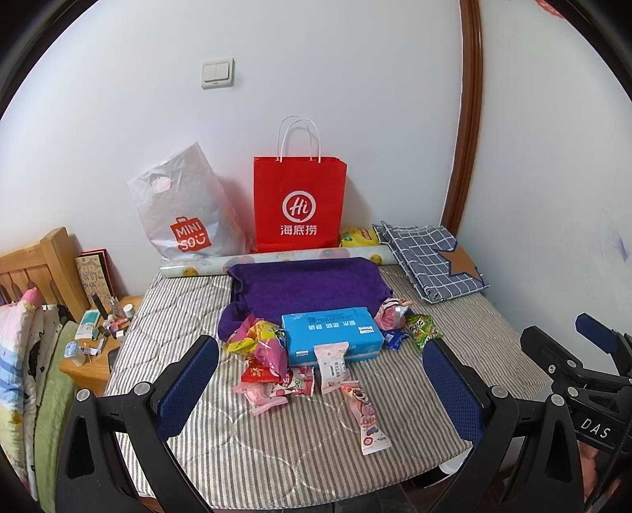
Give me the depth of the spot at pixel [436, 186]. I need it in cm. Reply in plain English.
The estimated depth of the spot at pixel [436, 186] from the camera is 77.0 cm.
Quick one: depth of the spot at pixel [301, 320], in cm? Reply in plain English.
The range from the camera to the spot at pixel [301, 320] is 39.1 cm.
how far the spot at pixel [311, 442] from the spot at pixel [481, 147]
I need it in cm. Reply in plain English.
Going straight from the spot at pixel [311, 442] to the spot at pixel [481, 147] covers 92.1 cm.
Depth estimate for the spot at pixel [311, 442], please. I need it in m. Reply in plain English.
From the lens, the spot at pixel [311, 442] is about 0.267 m away.
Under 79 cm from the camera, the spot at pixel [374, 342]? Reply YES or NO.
YES
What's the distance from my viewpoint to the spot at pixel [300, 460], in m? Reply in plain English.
In camera coordinates, the spot at pixel [300, 460] has a depth of 0.242 m.
